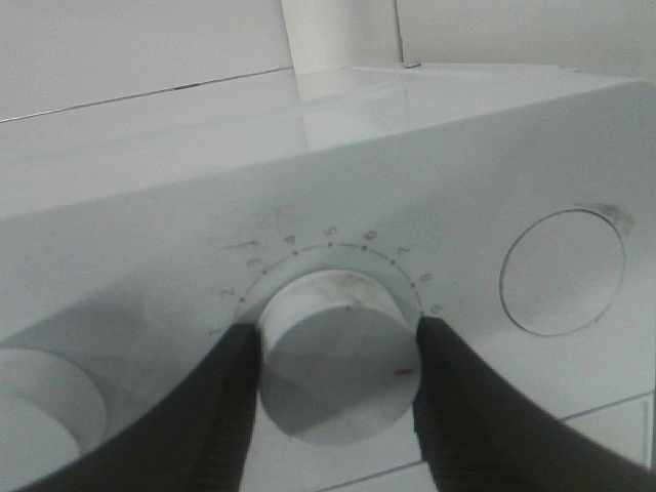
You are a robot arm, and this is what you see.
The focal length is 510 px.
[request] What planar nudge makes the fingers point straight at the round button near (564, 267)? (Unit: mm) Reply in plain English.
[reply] Slide 61 mm to the right and 15 mm up.
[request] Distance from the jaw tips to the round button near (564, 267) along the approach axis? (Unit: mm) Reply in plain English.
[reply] Around 17 mm to go.
